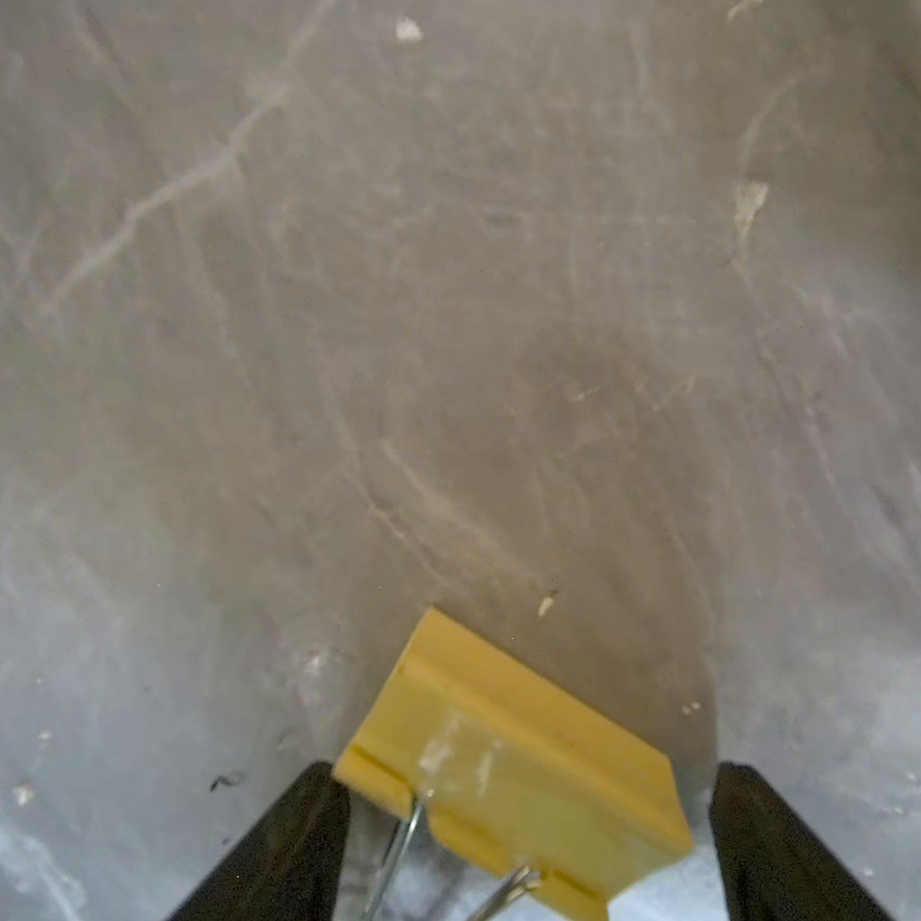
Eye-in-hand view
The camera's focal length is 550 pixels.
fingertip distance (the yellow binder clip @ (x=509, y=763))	1.3 cm.
